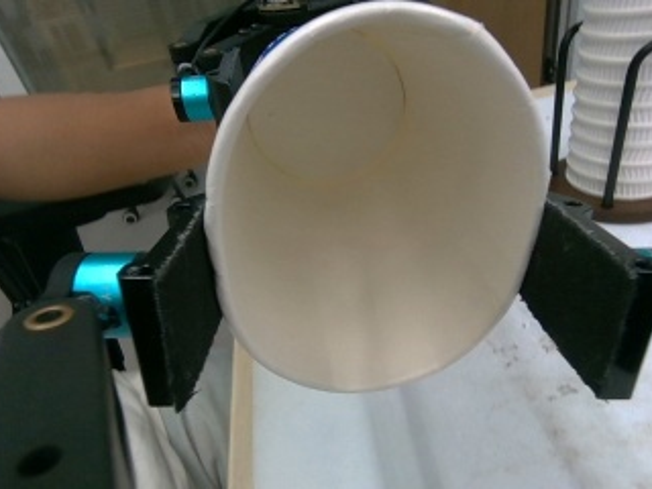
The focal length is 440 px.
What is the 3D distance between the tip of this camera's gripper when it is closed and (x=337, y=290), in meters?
0.026

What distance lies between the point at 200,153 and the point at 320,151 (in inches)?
9.01

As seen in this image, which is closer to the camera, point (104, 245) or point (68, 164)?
point (68, 164)

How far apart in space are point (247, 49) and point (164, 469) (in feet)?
0.896

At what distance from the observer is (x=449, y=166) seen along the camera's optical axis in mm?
128

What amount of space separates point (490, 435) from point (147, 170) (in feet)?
1.060

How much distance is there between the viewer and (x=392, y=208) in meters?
0.156

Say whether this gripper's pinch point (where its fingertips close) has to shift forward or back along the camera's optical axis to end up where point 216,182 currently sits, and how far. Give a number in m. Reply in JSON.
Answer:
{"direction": "back", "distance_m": 0.028}

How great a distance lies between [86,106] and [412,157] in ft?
1.011

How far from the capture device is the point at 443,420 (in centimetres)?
22.0

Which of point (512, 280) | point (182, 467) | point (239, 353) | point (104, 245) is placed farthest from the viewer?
point (104, 245)

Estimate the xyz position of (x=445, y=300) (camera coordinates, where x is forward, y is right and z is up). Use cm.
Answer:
(12.5, 3.4, -1.6)

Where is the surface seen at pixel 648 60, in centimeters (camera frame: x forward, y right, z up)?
(27.2, 20.4, 11.7)

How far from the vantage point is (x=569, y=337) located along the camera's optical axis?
0.090 m

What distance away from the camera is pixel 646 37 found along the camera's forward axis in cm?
26.6

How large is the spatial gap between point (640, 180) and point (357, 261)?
28.2 cm

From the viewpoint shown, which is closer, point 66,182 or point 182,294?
point 182,294

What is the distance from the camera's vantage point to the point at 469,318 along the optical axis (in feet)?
0.379

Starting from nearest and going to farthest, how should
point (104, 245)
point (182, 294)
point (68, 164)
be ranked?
point (182, 294), point (68, 164), point (104, 245)

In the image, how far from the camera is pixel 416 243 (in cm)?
14.2

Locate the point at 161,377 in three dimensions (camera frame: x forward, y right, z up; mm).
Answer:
(78, -29, -23)

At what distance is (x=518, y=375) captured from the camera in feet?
0.762

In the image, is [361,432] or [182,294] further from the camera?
[361,432]

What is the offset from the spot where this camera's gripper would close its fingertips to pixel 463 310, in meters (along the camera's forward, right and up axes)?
(0.006, 0.025, -0.011)

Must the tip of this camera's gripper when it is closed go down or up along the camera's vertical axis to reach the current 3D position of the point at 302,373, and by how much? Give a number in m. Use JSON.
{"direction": "down", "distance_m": 0.024}

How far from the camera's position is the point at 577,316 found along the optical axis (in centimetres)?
8.7
